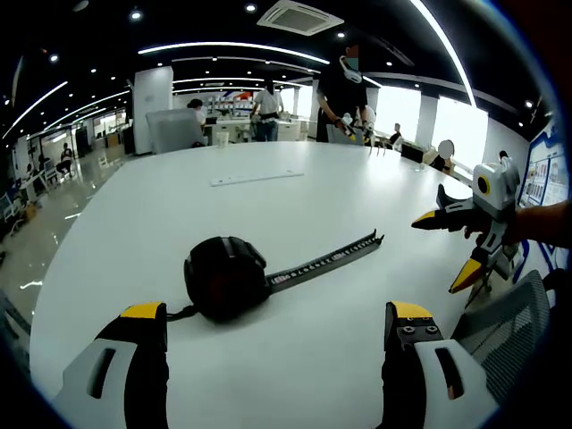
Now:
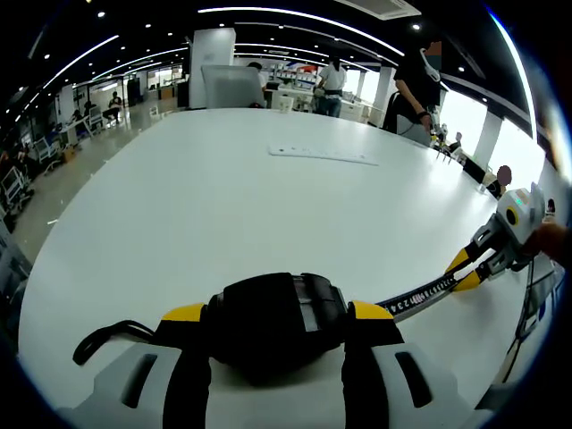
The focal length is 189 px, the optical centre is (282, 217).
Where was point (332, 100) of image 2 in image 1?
[269, 124]
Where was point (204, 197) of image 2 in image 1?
[168, 226]
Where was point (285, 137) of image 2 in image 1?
[223, 169]
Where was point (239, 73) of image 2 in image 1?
[179, 115]
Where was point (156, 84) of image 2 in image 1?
[102, 132]
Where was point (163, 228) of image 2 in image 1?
[143, 250]
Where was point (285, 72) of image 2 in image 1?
[222, 103]
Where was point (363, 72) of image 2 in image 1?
[297, 89]
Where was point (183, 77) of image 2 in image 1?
[127, 122]
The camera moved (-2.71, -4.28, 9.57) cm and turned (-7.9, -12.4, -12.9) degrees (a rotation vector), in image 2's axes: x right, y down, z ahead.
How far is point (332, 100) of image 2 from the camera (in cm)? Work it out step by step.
Match in image 1: (269, 124)
Lens distortion: too large to triangulate
Estimated depth: about 235.3 cm
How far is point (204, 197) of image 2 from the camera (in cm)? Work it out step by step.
Match in image 1: (168, 226)
Lens distortion: too large to triangulate
Estimated depth: about 26.0 cm
